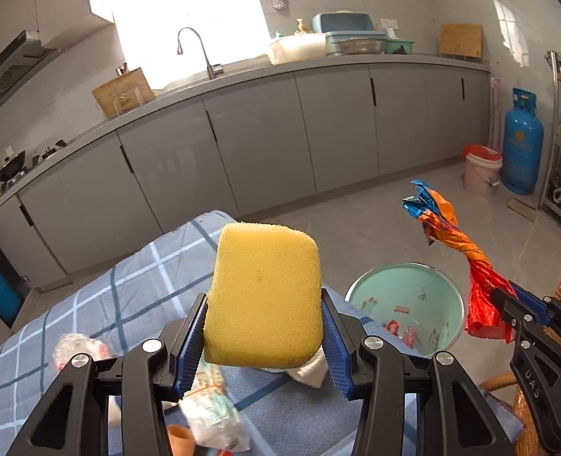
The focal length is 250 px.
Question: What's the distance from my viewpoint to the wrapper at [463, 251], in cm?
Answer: 17.3 cm

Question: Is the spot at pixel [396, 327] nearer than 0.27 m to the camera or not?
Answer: no

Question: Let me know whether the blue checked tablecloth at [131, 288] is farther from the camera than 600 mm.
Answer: no

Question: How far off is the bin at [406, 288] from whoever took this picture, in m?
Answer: 0.475 m

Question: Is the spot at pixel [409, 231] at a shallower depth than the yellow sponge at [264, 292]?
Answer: no

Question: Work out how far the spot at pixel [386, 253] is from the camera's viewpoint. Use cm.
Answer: 101.6 cm

